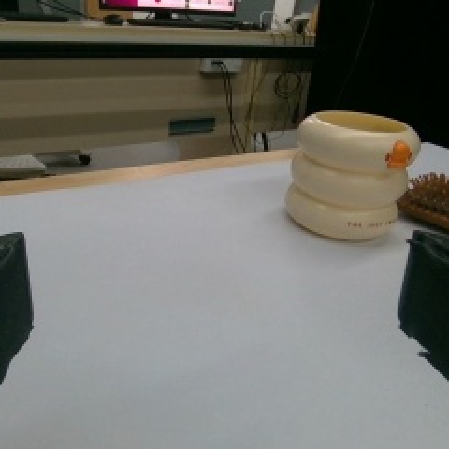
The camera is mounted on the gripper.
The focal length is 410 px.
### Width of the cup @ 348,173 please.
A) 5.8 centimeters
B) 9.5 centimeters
B

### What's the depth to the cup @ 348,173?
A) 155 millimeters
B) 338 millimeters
B

